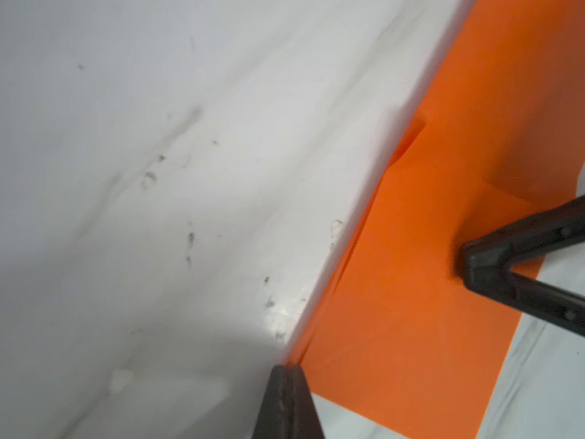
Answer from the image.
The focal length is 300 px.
Query: how about the surface at (541, 223), is it farther than 2 inches from the camera
Result: yes
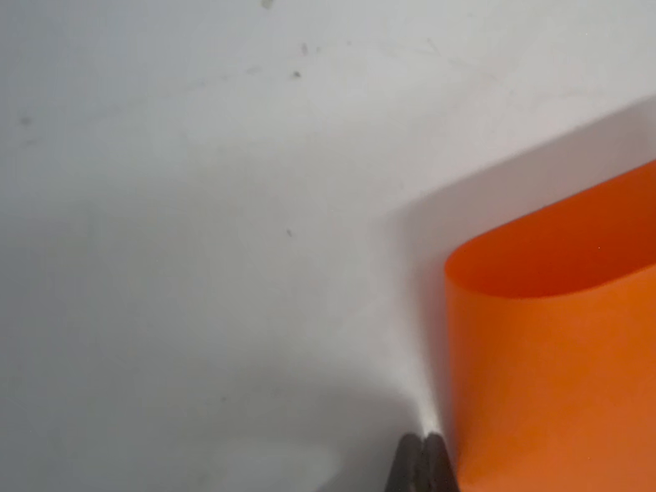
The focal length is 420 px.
Query: how about the surface at (80, 226), is it farther than 2 inches from the camera
Result: yes
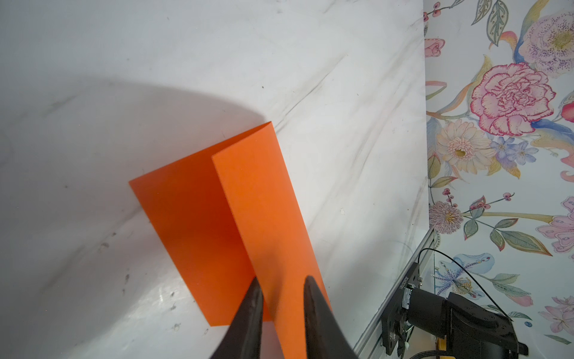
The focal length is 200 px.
Query: how about the surface at (118, 106), is it farther than 2 inches from the camera
Result: yes
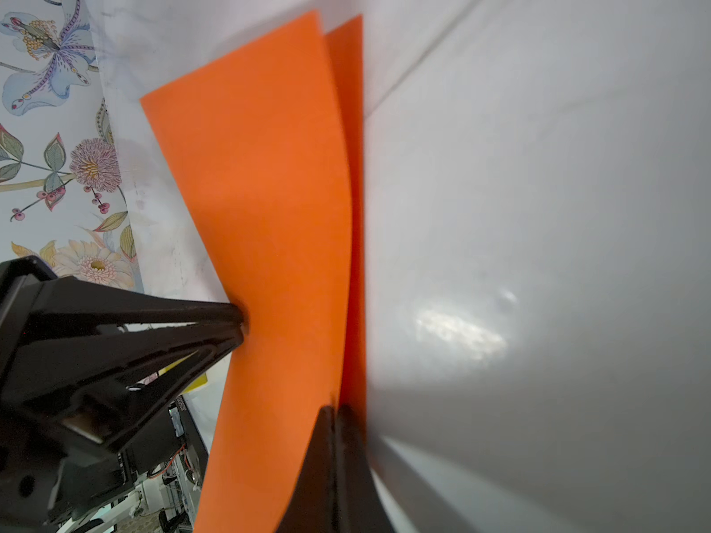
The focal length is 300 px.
Query: how about the surface at (306, 61), is it farther than 3.7 inches from the camera
Result: no
